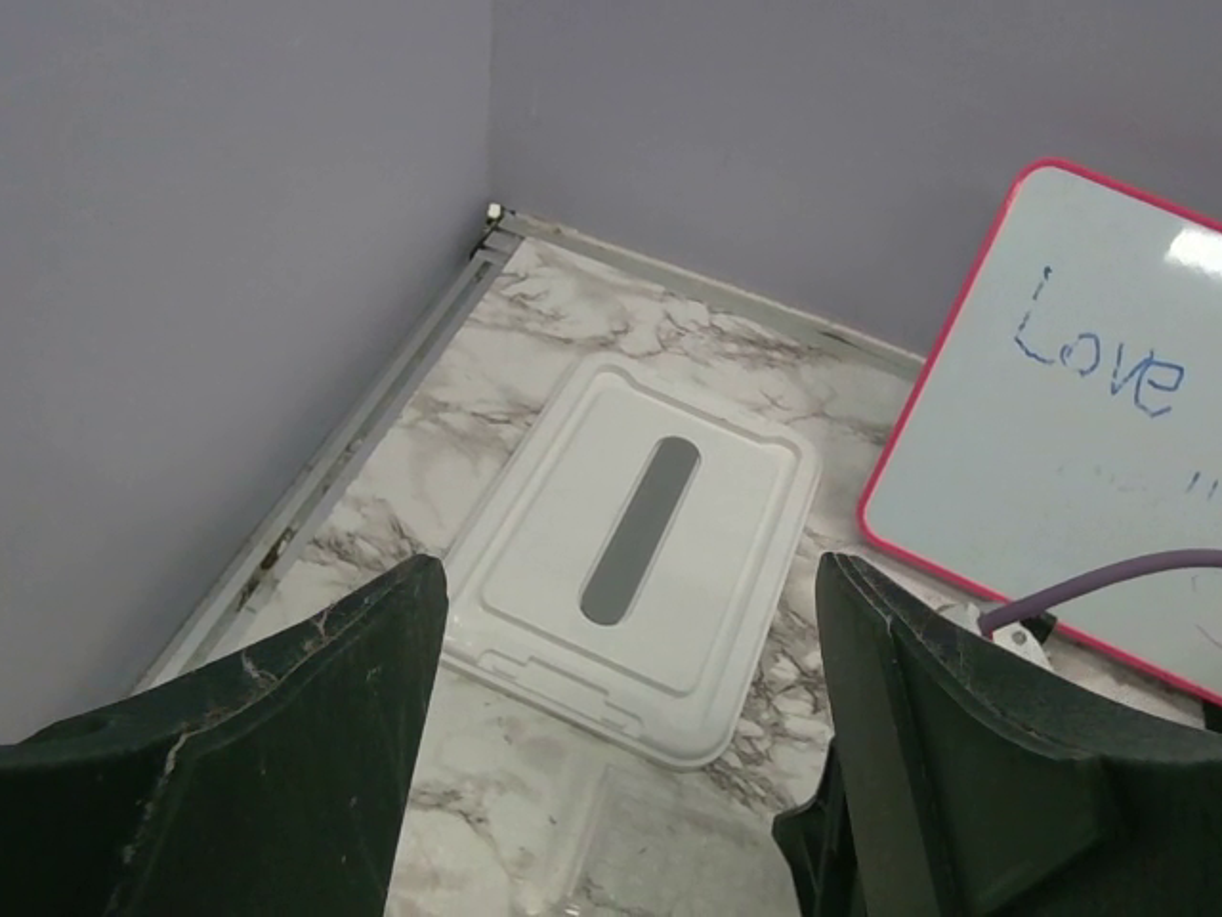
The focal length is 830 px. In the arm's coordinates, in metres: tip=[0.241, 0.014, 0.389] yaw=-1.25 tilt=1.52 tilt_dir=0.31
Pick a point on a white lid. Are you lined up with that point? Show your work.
White lid: at (619, 554)
Going straight down, the gripper lands at: (521, 911)
Offset right in the image ≈ 0.045 m
Offset up in the image ≈ 0.222 m
Image right, in the arm's axes = (cos(yaw), sin(yaw)) = (cos(-1.25), sin(-1.25)) = (0.315, -0.949)
Image up, in the arm's axes = (-sin(yaw), cos(yaw)) = (0.949, 0.315)
Move = offset right × image right + offset up × image up = 0.045 × (0.315, -0.949) + 0.222 × (0.949, 0.315) = (0.225, 0.027) m
New position = tip + move = (0.241, 0.014) + (0.225, 0.027) = (0.466, 0.041) m
Length of the move = √(0.225² + 0.027²) = 0.227 m
Lined up (within 0.02 m)? 0.227 ≥ 0.02, so no
